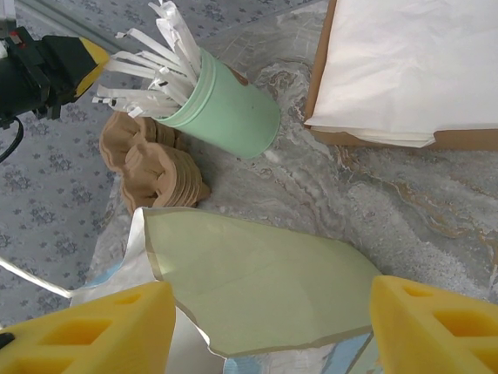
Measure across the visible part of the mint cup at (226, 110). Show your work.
True span ≈ 9.8 cm
Edges: (208, 141), (246, 80)
Span in the image = sqrt((246 - 208)^2 + (141 - 80)^2) = 72 px
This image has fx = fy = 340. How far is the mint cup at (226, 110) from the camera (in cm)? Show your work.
Depth = focal length * true span / span in the image = 340 * 9.8 / 72 = 46.3 cm
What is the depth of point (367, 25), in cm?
40.8
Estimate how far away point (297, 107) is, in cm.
49.5
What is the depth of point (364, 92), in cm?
38.3
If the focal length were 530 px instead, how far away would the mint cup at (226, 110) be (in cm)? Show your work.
Depth = focal length * true span / span in the image = 530 * 9.8 / 72 = 72.1 cm
